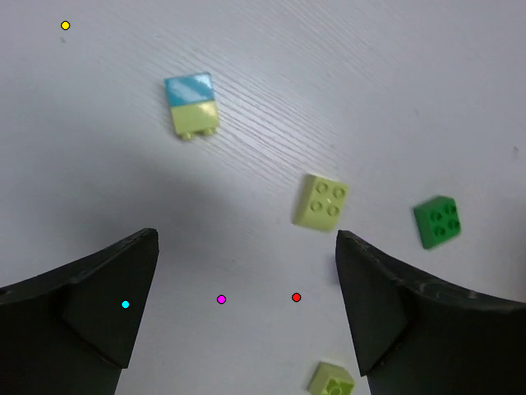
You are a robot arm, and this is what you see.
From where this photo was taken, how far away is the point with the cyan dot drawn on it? 0.115 m
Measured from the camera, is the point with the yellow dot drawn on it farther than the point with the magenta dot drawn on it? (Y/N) N
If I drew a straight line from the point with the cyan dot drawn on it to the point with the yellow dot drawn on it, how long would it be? 0.217 m
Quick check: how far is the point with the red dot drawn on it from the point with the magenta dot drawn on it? 0.072 m
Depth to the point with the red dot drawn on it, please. 0.306 m
